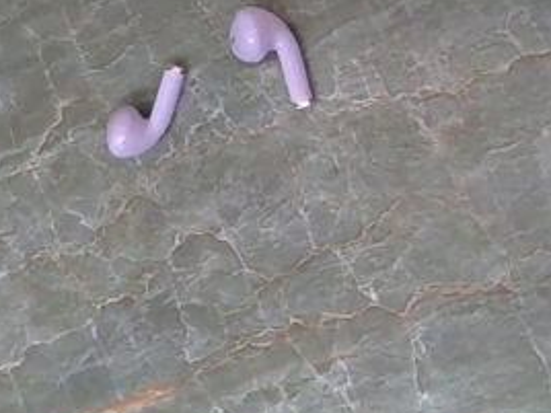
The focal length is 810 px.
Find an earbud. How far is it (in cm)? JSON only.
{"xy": [262, 33], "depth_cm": 22.4}
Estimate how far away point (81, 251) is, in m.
0.260
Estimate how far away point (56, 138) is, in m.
0.262
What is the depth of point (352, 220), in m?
0.229
